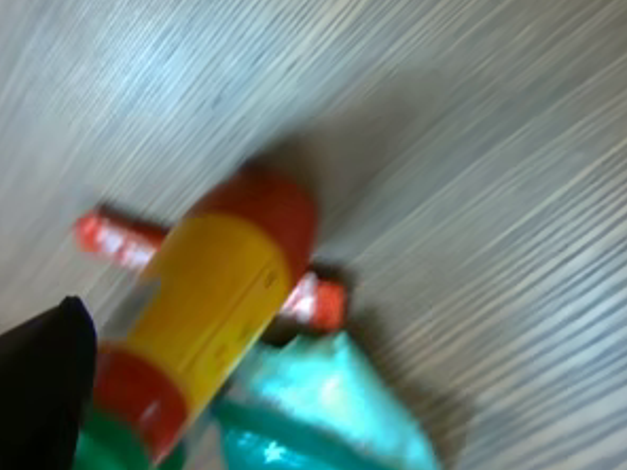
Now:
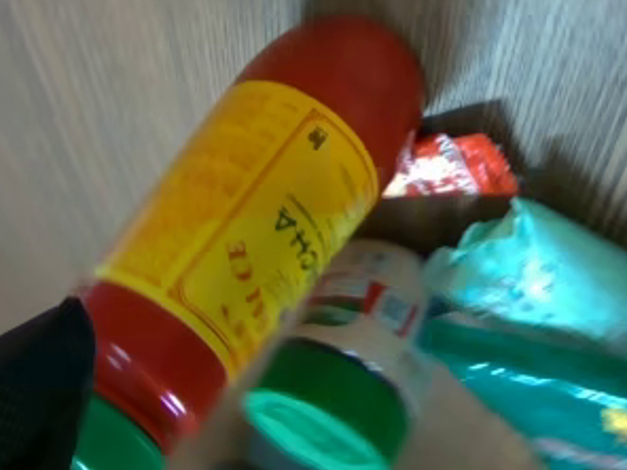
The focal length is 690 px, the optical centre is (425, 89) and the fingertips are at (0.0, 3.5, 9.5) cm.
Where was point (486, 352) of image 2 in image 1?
[256, 426]
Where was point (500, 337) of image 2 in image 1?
[271, 419]
